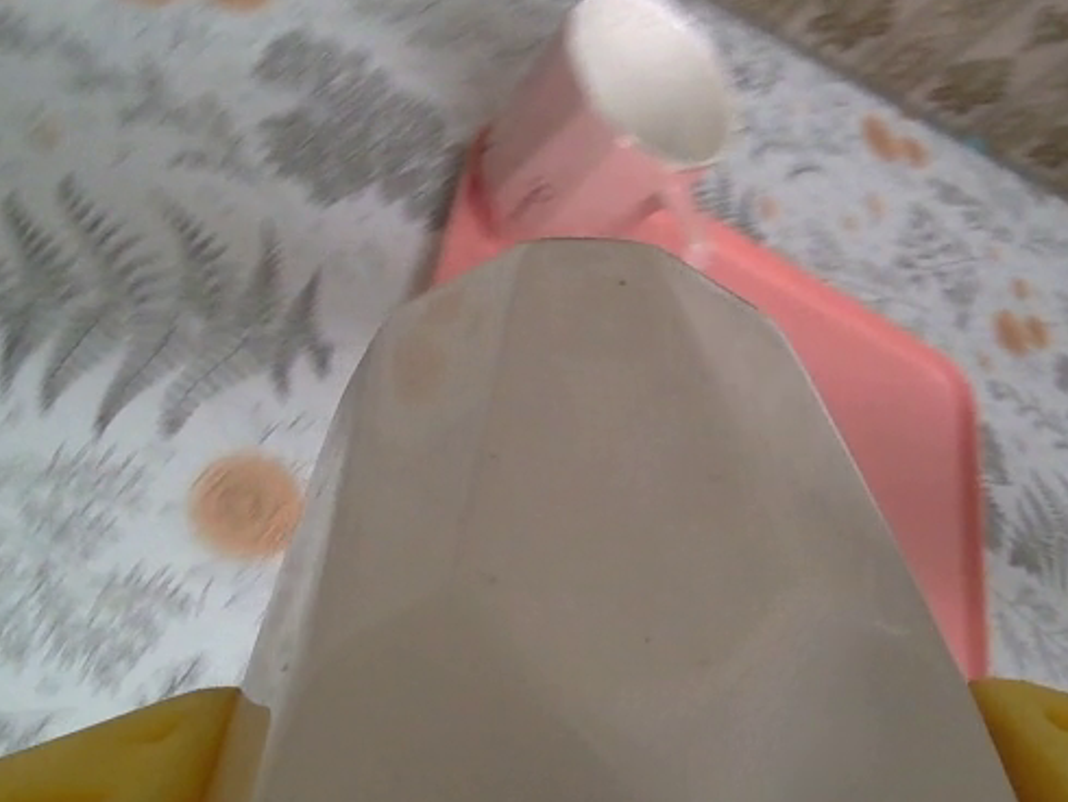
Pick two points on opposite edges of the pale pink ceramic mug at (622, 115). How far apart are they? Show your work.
Real size ~ 9.3 cm
Opposite edges: (509, 108), (731, 122)
Size in pixels = sqrt((731 - 509)**2 + (122 - 108)**2) = 222 px
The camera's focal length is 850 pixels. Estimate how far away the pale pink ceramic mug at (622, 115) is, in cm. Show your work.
Distance = focal length * real size / size in pixels = 850 * 9.3 / 222 = 35.6 cm
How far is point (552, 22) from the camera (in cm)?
48.3
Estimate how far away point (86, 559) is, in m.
0.283
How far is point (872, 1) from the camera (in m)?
0.618
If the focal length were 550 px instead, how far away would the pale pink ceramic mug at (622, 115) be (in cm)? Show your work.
Distance = focal length * real size / size in pixels = 550 * 9.3 / 222 = 23.0 cm
